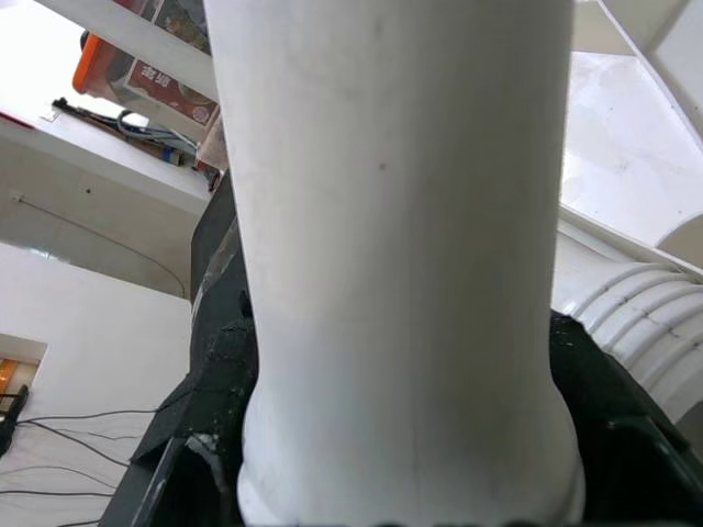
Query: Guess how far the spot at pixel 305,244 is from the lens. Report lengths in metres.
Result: About 0.052 m from the camera.
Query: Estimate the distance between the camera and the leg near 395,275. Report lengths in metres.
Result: The camera is 0.050 m from the leg near 395,275.
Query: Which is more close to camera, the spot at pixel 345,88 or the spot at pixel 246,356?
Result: The spot at pixel 345,88 sits closer.
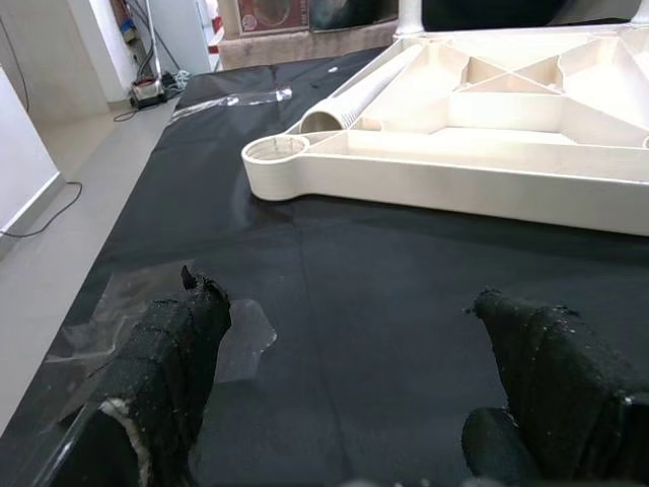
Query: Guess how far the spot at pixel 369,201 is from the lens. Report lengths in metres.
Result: About 0.321 m from the camera.
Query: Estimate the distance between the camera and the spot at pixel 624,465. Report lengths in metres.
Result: The camera is 0.061 m from the spot at pixel 624,465.
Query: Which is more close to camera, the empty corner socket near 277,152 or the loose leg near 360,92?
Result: The empty corner socket sits closer.
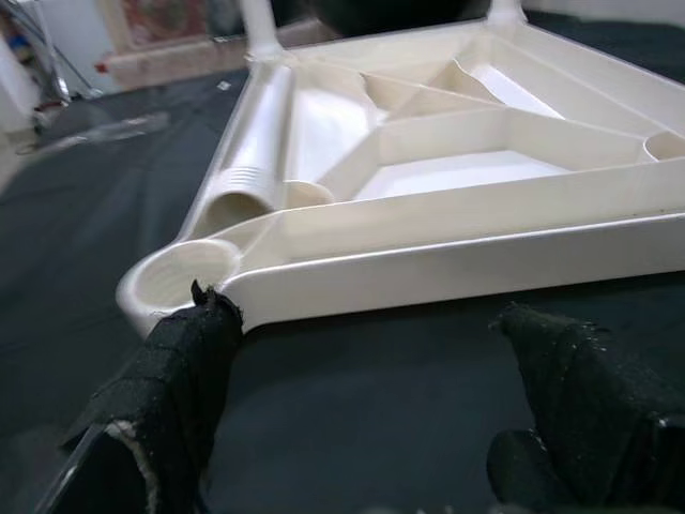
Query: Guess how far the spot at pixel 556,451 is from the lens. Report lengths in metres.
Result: About 0.081 m from the camera.
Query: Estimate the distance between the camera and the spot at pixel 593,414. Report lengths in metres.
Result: The camera is 0.070 m from the spot at pixel 593,414.
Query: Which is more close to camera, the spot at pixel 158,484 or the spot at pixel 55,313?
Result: The spot at pixel 158,484 sits closer.
